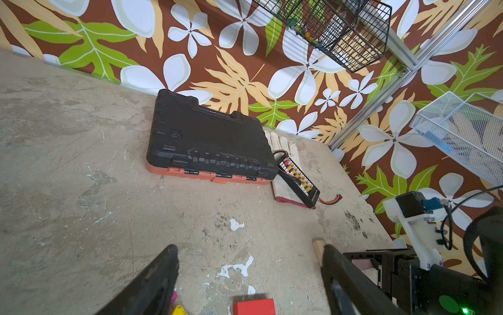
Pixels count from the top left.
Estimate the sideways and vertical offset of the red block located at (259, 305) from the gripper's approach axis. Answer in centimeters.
Move the gripper 1.4 cm right and 20.0 cm down.
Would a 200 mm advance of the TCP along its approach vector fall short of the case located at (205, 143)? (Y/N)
Y.
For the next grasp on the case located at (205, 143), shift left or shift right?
Should be left.
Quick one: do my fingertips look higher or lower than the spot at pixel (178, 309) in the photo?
In the photo, the fingertips appear higher than the spot at pixel (178, 309).
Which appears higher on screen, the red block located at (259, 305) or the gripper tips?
In the photo, the gripper tips appear higher than the red block located at (259, 305).
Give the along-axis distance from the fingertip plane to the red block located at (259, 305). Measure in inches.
Roughly 2.9 in.
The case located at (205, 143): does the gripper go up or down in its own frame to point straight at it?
For pointing at the case located at (205, 143), the required vertical shift in the end effector's frame is down.
